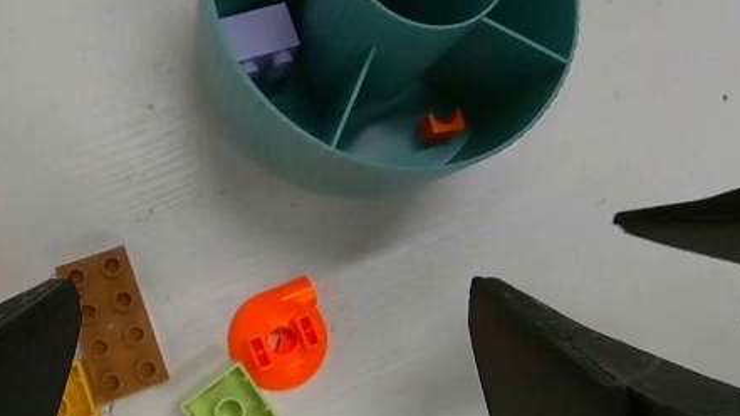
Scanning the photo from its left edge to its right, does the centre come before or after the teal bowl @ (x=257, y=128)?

after

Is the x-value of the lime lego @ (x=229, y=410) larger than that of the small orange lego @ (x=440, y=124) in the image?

no

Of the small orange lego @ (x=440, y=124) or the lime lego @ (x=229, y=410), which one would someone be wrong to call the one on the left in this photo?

the small orange lego

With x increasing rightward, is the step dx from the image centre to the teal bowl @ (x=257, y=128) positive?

no

